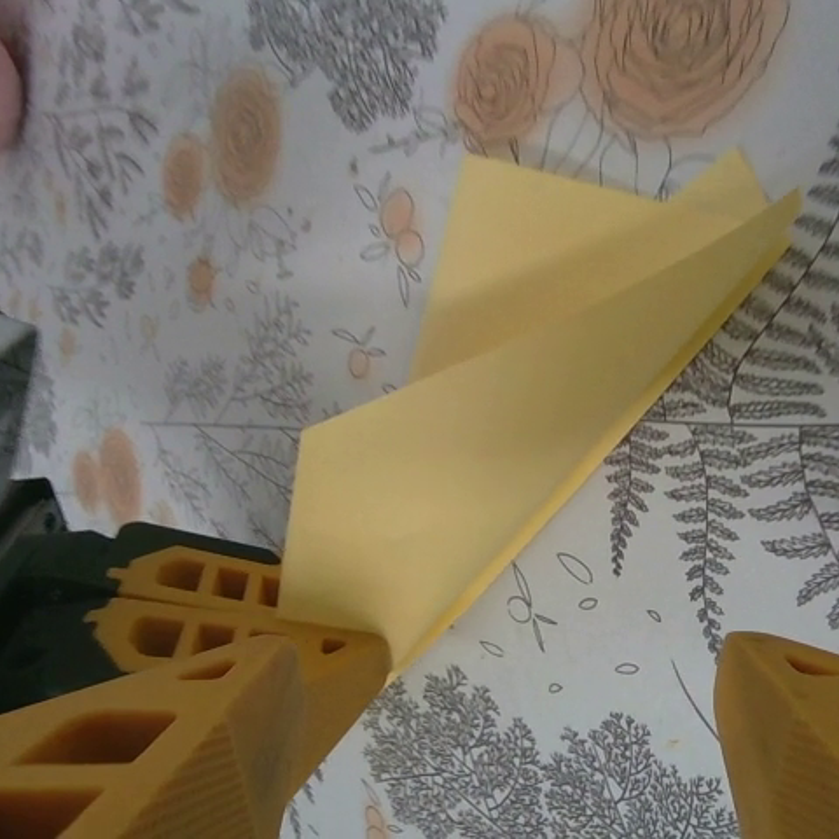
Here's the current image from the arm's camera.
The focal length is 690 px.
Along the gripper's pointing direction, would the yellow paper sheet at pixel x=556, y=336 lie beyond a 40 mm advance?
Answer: Yes
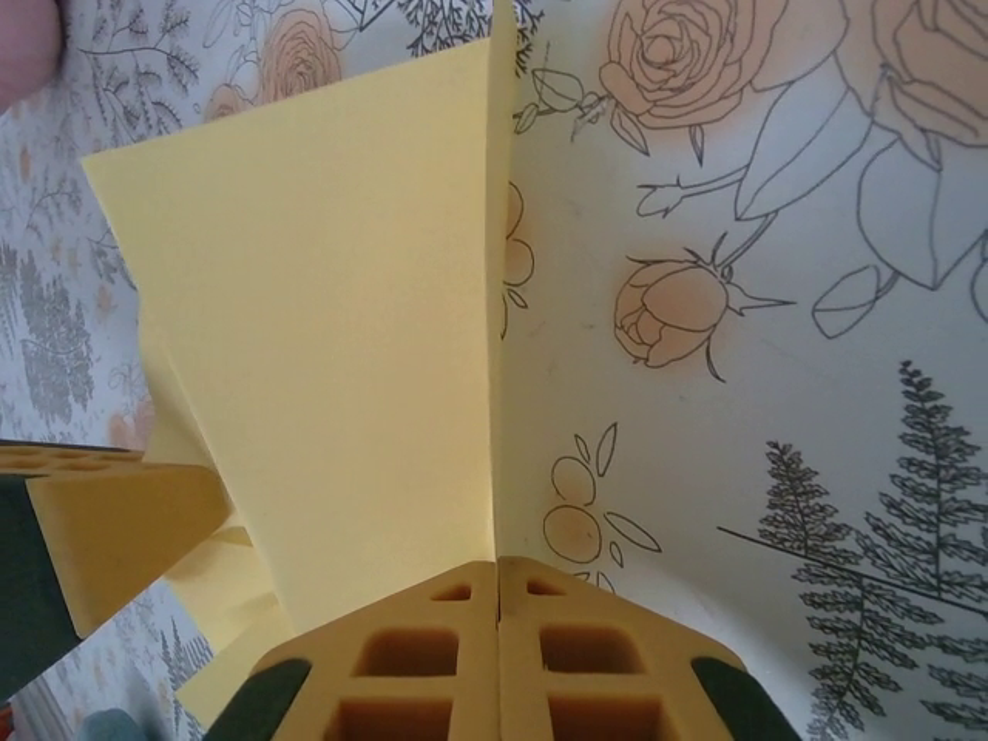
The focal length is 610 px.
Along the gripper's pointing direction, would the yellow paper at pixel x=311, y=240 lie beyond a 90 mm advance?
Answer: No
